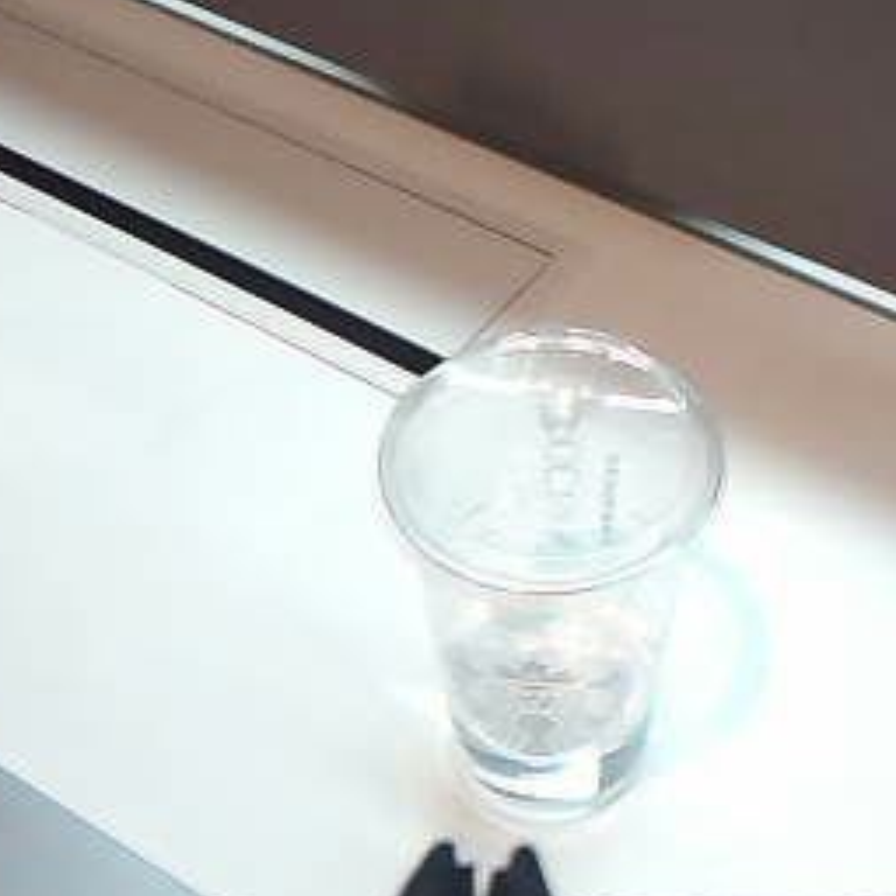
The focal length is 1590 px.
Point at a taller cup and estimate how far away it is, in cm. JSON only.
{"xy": [554, 460], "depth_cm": 44.0}
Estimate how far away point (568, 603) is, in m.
0.42
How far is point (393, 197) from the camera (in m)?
0.75
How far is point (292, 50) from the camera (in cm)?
83.9
